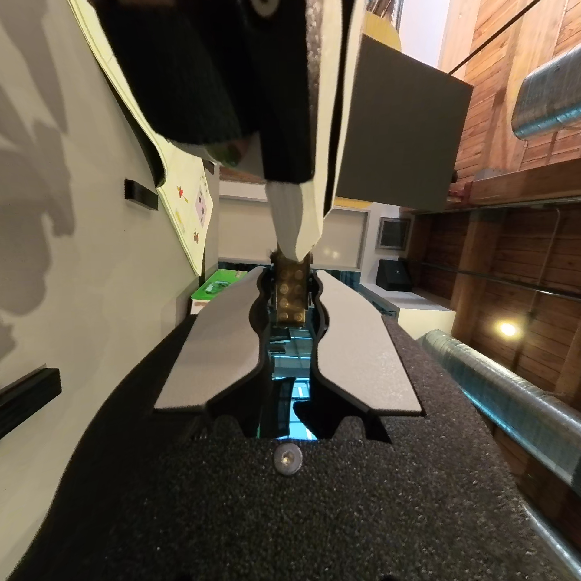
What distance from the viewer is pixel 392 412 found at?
62mm

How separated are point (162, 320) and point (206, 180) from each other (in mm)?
309

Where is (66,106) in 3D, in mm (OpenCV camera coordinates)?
(-135, -111, 147)

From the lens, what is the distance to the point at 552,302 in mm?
2261

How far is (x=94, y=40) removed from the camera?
0.538 ft

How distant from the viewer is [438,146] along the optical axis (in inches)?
23.09

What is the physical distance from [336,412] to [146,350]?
0.862 feet

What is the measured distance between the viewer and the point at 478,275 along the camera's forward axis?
270.8cm

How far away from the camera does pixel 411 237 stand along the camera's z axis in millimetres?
4017

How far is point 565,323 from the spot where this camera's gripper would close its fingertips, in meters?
3.176

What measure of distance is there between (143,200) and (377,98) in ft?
1.687

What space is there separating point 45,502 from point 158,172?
0.940 ft

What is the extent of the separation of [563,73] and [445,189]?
196.4 cm

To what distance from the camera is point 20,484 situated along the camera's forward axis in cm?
13.1

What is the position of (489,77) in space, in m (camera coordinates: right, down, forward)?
(2.502, -2.681, 3.065)

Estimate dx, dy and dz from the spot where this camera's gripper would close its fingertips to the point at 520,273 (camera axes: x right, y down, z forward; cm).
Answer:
(241.7, -16.7, 241.3)

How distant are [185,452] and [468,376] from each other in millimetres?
3061

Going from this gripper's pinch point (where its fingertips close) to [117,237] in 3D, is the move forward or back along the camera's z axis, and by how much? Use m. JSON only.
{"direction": "forward", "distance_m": 0.061}

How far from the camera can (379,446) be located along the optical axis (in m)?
0.052

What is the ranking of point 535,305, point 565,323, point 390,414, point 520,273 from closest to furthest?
point 390,414, point 565,323, point 535,305, point 520,273

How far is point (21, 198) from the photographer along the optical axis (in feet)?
0.404

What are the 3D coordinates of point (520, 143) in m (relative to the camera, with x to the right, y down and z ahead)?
(2.416, -1.549, 2.565)

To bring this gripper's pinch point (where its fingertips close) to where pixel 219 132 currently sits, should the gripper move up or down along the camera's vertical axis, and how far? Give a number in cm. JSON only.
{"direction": "up", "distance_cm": 3.1}

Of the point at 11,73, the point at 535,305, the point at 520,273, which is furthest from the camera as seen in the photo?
the point at 520,273

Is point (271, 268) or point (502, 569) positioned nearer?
point (502, 569)

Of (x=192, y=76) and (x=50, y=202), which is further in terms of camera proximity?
(x=50, y=202)

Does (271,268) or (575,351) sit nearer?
(271,268)
